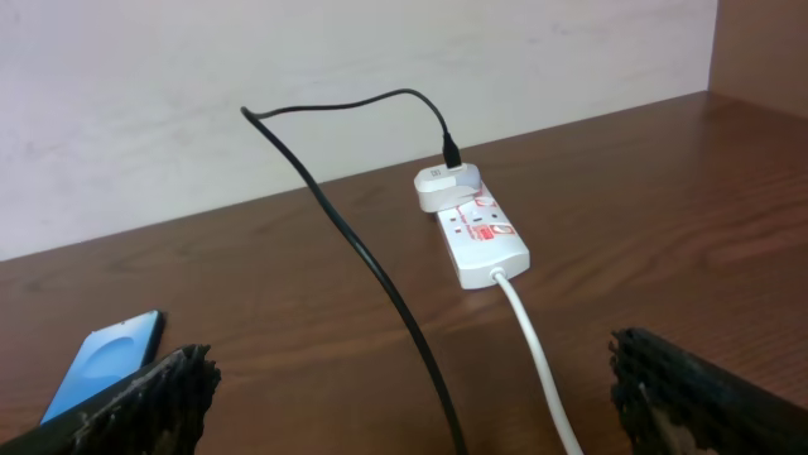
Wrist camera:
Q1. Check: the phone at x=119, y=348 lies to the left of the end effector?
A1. Yes.

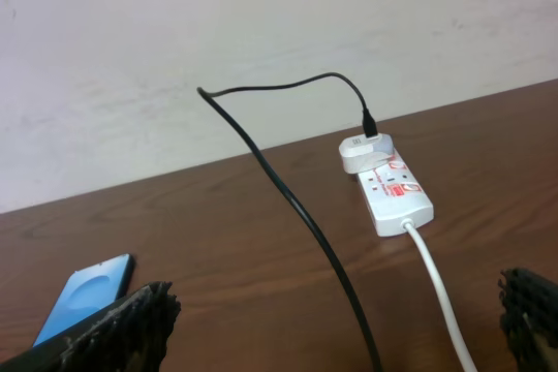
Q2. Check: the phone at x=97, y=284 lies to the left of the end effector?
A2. Yes.

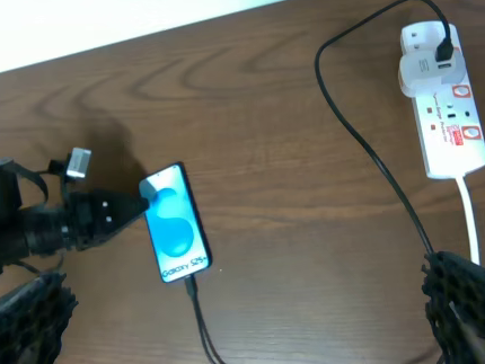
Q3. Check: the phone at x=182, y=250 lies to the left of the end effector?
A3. Yes.

